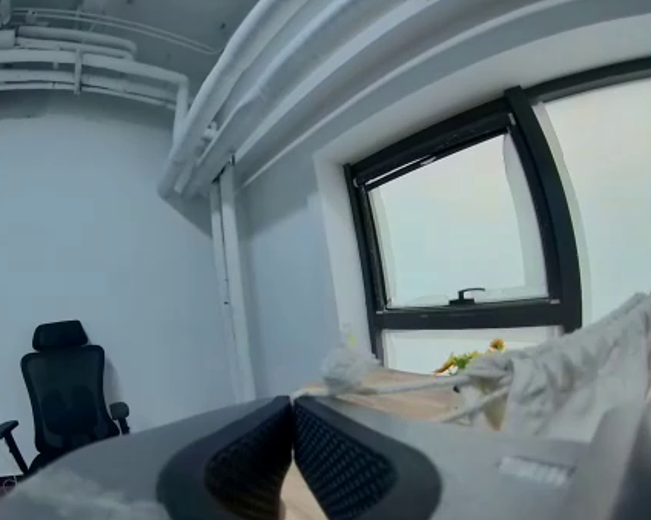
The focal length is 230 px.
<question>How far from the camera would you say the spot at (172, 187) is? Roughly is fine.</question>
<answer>147 cm</answer>
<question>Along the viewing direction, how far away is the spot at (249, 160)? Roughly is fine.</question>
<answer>144 cm</answer>
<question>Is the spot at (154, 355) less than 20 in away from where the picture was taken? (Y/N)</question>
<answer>N</answer>
